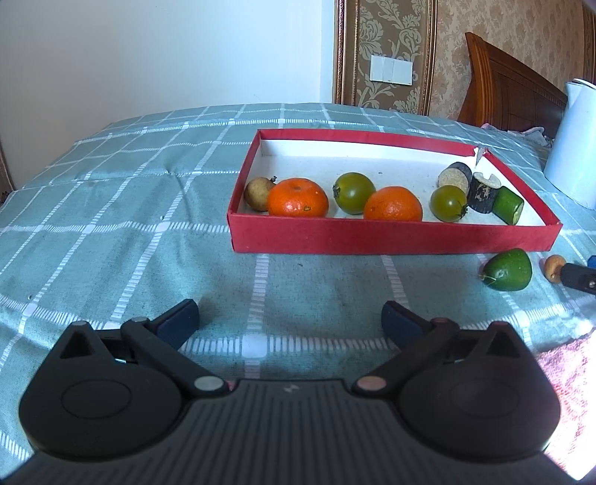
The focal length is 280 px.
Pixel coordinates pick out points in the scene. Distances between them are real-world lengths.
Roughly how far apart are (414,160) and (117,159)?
1.393ft

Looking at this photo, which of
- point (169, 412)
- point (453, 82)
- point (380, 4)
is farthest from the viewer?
point (453, 82)

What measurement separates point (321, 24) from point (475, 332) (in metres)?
0.933

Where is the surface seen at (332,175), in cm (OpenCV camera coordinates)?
(4.4, -6.4, 28.7)

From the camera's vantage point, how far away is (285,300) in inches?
6.38

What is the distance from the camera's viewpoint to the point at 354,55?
2.290 ft

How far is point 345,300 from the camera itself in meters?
0.163

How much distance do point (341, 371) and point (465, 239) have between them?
134mm

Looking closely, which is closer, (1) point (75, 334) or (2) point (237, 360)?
(1) point (75, 334)

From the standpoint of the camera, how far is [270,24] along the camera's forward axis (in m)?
0.667

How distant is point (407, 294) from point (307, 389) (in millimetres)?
128

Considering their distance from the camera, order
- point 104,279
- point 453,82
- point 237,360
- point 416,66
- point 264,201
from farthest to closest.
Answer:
1. point 453,82
2. point 416,66
3. point 264,201
4. point 104,279
5. point 237,360

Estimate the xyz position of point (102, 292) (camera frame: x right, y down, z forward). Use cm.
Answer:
(-13.0, 3.9, 15.8)

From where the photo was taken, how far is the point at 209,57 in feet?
2.271

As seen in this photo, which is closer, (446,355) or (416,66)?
(446,355)

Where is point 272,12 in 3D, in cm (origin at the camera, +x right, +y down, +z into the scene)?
(-5.3, -68.0, 64.2)

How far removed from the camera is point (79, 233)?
0.690 ft

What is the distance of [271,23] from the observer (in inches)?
26.17

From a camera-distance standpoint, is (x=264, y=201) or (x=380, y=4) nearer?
(x=264, y=201)

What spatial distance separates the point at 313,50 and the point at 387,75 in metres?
0.253

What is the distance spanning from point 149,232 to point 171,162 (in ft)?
0.500

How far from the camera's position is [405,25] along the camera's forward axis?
666mm

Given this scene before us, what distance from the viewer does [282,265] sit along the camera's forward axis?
186 millimetres
